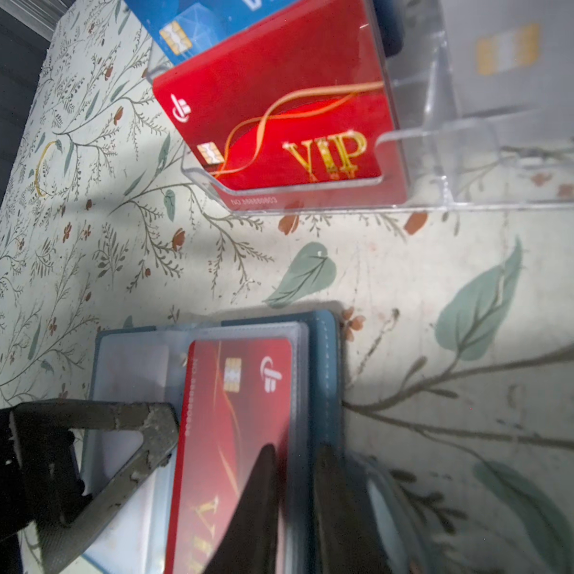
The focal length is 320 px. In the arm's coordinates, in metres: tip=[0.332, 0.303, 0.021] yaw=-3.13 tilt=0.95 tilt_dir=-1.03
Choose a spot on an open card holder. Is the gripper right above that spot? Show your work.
Open card holder: pixel (327, 357)
Where the gripper would land: (296, 464)
Error right in the image ≈ 0.007 m
Error up in the image ≈ 0.029 m
Image right, in the arm's axes = (cos(yaw), sin(yaw)) = (cos(-3.13), sin(-3.13)) = (-1.000, -0.012)
Image up, in the arm's axes = (-sin(yaw), cos(yaw)) = (0.012, -1.000)
Move = error right · image right + error up · image up = 0.007 · (-1.000, -0.012) + 0.029 · (0.012, -1.000) = (-0.007, -0.029) m
New position = tip + move = (0.332, 0.303) + (-0.007, -0.029) = (0.325, 0.274) m
Distance to move = √((-0.007)² + (-0.029)²) = 0.030 m
Lined up (within 0.02 m)? 0.030 ≥ 0.02, so no
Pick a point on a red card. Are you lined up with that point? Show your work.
Red card: pixel (238, 396)
Where the gripper would land: (296, 464)
Error right in the image ≈ -0.023 m
Error up in the image ≈ 0.018 m
Image right, in the arm's axes = (cos(yaw), sin(yaw)) = (cos(-3.13), sin(-3.13)) = (-1.000, -0.012)
Image up, in the arm's axes = (-sin(yaw), cos(yaw)) = (0.012, -1.000)
Move = error right · image right + error up · image up = -0.023 · (-1.000, -0.012) + 0.018 · (0.012, -1.000) = (0.023, -0.018) m
New position = tip + move = (0.332, 0.303) + (0.023, -0.018) = (0.355, 0.285) m
Distance to move = √(0.023² + (-0.018)²) = 0.029 m
Lined up (within 0.02 m)? 0.029 ≥ 0.02, so no
